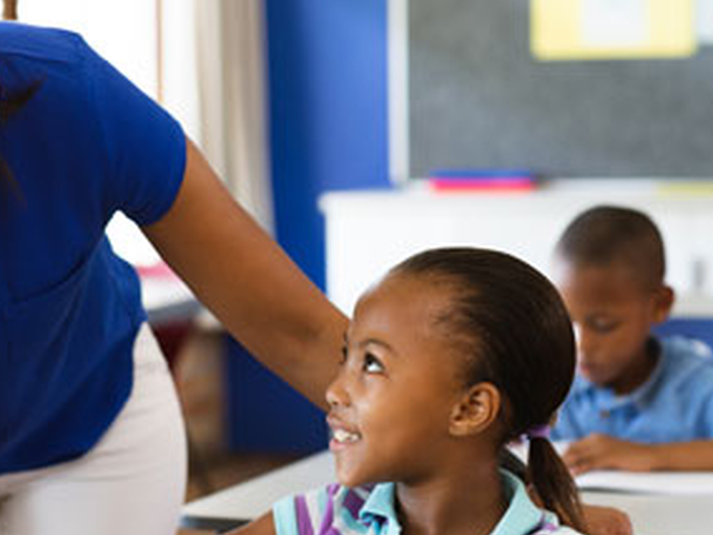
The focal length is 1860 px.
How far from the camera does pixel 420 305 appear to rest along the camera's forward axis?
149 cm

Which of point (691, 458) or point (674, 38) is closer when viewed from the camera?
point (691, 458)

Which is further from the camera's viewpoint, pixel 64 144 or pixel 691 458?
pixel 691 458

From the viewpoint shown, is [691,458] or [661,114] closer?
[691,458]

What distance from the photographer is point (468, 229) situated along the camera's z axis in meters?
5.85

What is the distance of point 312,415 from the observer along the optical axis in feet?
20.6

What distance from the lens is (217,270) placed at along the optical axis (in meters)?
1.63

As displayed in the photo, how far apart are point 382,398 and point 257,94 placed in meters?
4.78

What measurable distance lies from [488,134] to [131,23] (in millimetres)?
1201

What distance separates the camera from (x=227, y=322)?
165 cm

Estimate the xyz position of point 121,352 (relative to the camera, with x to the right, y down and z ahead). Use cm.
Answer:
(-23, 8, 180)

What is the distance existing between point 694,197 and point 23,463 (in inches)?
163

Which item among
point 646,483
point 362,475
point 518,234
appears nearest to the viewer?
point 362,475

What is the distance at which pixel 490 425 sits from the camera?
4.94 ft

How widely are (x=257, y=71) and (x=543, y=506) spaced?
473 cm

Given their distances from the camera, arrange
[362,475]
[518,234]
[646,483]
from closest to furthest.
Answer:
[362,475]
[646,483]
[518,234]

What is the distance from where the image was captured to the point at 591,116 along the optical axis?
19.6ft

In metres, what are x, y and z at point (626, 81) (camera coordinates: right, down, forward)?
(0.85, -0.58, 5.93)

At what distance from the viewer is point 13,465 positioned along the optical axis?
1712 mm

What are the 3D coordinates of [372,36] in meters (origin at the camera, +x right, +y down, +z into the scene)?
(0.05, -0.77, 6.27)

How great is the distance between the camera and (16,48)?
4.99 ft

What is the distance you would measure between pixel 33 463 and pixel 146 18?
4.41 meters

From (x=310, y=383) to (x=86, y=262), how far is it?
0.23 m
